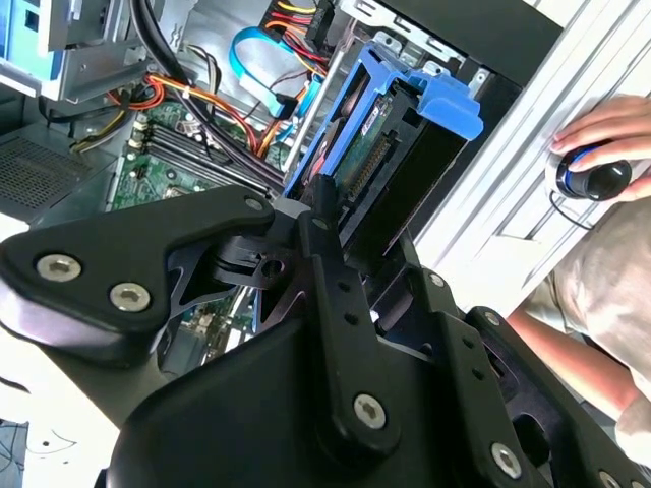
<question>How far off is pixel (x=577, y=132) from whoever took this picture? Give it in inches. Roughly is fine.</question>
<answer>16 in</answer>
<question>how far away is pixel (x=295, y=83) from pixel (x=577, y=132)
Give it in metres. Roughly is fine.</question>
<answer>0.28 m</answer>
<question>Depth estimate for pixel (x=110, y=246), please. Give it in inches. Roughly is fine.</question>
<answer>3 in</answer>
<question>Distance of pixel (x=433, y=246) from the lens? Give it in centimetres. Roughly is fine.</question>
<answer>49 cm</answer>
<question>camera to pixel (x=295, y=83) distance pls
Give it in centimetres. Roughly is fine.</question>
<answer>40 cm</answer>
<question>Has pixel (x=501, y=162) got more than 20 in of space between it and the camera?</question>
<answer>no</answer>
